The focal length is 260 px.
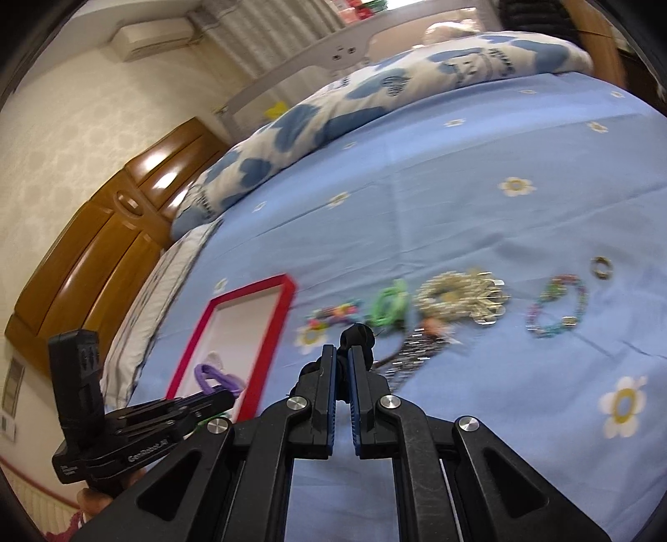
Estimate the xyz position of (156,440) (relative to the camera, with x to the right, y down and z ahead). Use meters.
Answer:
(-0.112, 0.094, 0.106)

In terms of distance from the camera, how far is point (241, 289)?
42.9cm

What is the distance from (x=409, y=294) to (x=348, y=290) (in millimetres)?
82

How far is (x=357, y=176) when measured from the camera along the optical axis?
0.514m

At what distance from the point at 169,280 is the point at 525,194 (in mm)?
916

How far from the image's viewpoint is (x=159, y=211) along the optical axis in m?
1.052

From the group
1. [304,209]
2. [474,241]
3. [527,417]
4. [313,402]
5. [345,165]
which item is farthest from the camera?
[345,165]

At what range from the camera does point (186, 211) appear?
0.949 metres

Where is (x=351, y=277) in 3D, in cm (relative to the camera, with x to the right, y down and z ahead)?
(1.6, -1.1, 33.2)

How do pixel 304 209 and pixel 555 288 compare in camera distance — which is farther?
pixel 304 209

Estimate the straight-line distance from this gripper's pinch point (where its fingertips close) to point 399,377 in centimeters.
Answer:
10.6

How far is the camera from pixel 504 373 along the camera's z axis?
161mm

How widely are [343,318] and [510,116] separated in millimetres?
556

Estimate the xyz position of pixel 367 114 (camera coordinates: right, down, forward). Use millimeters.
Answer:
(91, -553, 689)

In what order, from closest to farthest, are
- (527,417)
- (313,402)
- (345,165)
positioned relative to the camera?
(313,402), (527,417), (345,165)

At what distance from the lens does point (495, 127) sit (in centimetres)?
37.7

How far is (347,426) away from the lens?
0.202 metres

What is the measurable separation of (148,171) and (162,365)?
1.155m

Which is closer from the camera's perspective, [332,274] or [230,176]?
[332,274]

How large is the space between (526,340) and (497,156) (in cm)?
32.1

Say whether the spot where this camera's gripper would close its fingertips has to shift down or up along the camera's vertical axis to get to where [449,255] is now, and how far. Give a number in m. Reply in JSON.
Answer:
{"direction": "up", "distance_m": 0.072}

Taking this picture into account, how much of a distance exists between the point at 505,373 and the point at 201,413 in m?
0.242

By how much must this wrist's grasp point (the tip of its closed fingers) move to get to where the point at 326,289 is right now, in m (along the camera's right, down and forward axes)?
(-0.018, -0.033, 0.215)

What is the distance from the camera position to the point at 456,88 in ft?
1.836

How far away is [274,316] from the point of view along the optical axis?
1.078ft

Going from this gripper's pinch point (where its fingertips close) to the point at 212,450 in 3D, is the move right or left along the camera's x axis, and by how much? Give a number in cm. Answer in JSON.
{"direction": "left", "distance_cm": 3.4}

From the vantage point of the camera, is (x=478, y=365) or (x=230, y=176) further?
(x=230, y=176)
